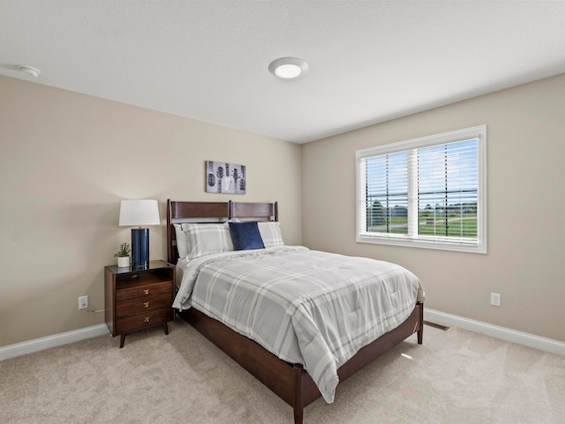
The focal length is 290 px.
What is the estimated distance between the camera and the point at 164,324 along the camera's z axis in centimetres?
296

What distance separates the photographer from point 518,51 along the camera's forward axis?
84.7 inches

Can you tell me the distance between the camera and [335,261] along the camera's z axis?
2.84 meters

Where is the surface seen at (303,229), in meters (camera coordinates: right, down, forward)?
(0.37, 0.31, 5.07)

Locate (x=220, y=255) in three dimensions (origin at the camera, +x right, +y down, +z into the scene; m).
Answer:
(-0.66, 0.47, 3.14)

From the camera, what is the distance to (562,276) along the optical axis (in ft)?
8.20

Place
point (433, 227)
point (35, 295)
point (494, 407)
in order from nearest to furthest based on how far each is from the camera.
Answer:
point (494, 407), point (35, 295), point (433, 227)

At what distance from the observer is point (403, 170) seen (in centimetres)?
370

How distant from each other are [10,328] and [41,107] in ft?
6.62

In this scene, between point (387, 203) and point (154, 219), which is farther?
point (387, 203)

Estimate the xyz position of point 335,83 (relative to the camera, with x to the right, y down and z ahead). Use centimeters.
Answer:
(50, -122, 273)

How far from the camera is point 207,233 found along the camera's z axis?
11.3ft

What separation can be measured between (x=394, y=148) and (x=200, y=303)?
2966 millimetres

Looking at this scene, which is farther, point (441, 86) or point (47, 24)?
point (441, 86)

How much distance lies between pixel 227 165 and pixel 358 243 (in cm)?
220

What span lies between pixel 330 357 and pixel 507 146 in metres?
2.70

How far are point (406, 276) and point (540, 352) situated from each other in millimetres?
1354

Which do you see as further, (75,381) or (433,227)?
(433,227)

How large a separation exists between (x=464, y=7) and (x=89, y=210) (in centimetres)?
356

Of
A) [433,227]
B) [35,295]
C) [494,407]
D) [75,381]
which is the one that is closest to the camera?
[494,407]

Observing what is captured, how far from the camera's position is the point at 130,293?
277 centimetres

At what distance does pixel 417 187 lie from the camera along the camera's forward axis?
3573 mm

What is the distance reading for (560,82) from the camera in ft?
8.17
